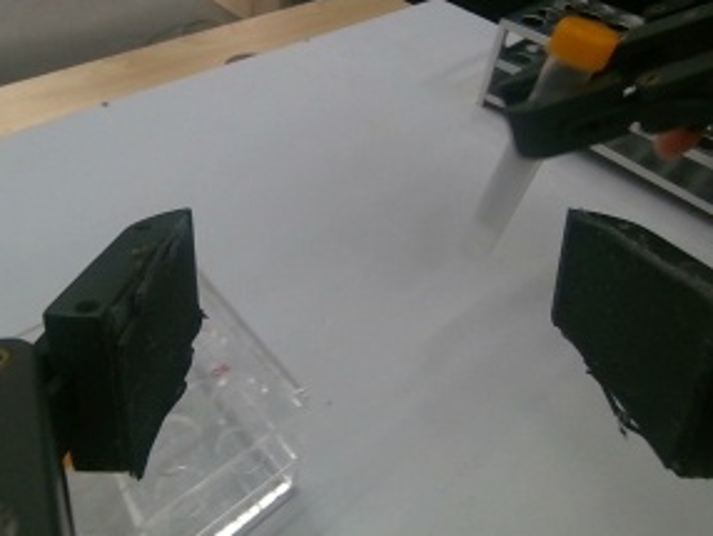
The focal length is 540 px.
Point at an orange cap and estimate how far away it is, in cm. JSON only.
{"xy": [584, 41], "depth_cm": 18.8}
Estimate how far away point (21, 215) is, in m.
0.315
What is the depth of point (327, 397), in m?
0.251
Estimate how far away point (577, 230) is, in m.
0.095
